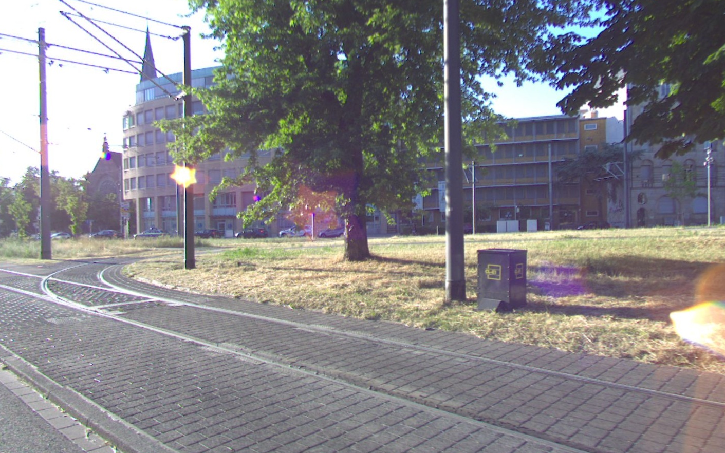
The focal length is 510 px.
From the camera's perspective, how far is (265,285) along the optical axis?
35.9 ft

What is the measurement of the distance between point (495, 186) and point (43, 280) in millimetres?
69691

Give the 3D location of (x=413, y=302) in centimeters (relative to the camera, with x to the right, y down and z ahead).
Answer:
(84, 122, 845)

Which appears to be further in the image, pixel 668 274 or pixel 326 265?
pixel 326 265

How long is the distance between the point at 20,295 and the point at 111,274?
16.6 feet

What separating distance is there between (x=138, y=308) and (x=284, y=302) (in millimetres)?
2745

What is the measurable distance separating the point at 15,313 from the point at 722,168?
8093 cm

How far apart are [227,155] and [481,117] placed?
27.4 ft

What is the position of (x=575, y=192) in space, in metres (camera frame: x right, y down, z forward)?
(30.92, -4.76, 74.16)

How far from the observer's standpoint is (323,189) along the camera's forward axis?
37.3 feet

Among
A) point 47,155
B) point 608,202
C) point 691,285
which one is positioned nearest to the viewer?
point 691,285

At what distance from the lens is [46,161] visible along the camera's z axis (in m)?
25.7

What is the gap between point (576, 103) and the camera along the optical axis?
9.82m

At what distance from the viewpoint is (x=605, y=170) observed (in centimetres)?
7347

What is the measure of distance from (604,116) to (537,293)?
7422cm

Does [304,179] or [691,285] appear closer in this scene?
[691,285]

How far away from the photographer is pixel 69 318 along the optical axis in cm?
857

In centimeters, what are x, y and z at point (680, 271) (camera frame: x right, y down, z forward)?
(609, 85, 976)

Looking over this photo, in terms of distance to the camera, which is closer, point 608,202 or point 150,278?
point 150,278

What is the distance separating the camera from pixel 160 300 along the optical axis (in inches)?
415

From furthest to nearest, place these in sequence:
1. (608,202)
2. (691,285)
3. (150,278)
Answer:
(608,202) → (150,278) → (691,285)

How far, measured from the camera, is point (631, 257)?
1219 cm

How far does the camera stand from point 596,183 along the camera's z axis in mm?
71135
